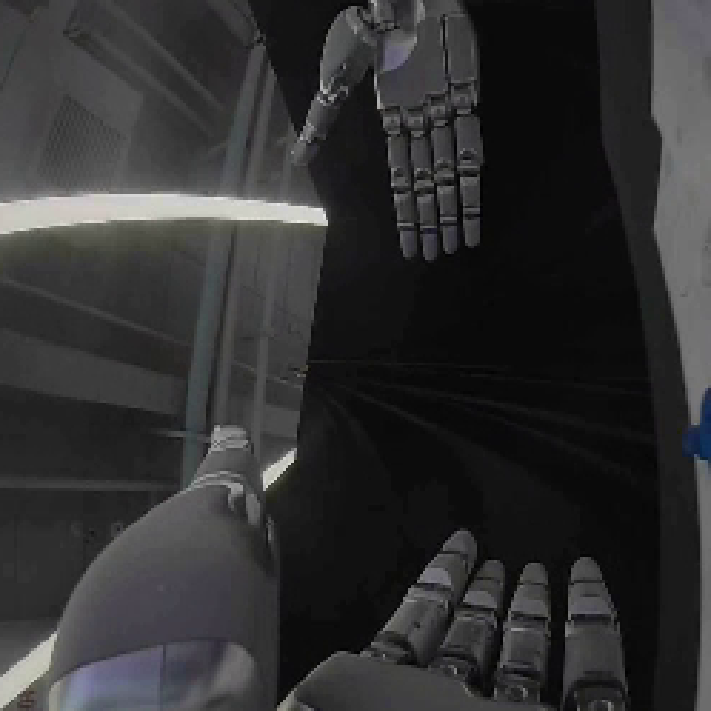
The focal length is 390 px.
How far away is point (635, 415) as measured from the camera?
854 mm

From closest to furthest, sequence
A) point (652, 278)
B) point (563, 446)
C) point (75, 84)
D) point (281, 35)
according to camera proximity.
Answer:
point (652, 278) → point (563, 446) → point (281, 35) → point (75, 84)

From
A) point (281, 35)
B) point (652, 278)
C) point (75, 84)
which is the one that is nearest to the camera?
point (652, 278)

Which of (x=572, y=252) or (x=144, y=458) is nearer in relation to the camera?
(x=572, y=252)

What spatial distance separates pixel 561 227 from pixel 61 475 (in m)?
2.504

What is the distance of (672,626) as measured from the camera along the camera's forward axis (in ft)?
0.688

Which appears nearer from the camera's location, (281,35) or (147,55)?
(281,35)

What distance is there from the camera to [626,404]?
0.879m

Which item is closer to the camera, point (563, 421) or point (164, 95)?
point (563, 421)

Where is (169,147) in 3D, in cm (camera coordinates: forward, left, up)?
(242.2, 126.2, 119.7)

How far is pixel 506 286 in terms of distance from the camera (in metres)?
1.225

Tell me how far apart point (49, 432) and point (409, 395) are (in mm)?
1883

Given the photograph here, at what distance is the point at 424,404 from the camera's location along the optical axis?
1262mm

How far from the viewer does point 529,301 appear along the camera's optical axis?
45.63 inches

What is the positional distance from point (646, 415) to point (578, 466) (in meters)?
0.215

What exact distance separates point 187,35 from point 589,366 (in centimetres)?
314.0

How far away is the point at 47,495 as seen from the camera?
67.59 inches

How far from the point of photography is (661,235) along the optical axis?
11.74 inches

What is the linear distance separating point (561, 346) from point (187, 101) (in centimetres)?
275.9

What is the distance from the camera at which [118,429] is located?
78.95 inches

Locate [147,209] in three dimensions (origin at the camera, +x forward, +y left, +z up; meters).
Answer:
(1.571, 0.919, 0.549)

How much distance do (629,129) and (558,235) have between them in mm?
817

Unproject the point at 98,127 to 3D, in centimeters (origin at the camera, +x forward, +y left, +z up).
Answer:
(202.7, 158.7, 121.8)
